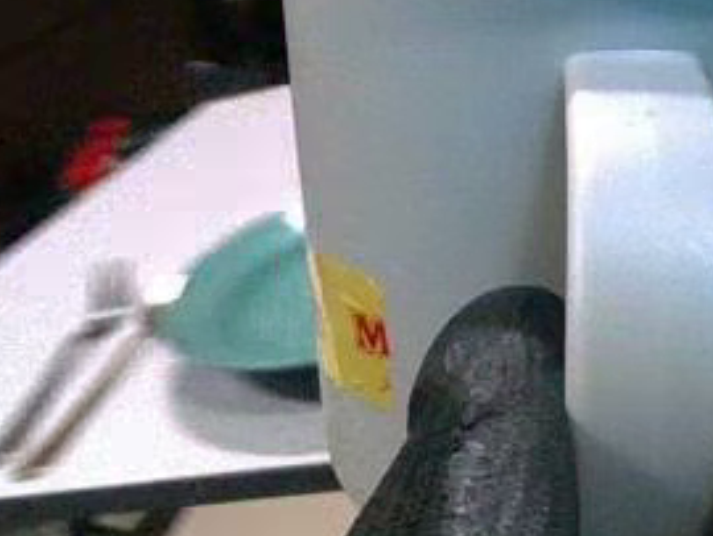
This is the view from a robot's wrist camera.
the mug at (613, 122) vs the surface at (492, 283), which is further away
the surface at (492, 283)
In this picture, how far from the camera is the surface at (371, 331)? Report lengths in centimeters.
approximately 12.5 cm
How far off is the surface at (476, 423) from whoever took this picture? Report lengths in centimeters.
approximately 7.1 cm
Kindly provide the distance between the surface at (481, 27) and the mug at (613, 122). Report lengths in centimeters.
approximately 2.2 cm
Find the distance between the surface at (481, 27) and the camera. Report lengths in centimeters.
approximately 9.5 cm
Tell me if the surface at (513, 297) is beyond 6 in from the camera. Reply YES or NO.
NO
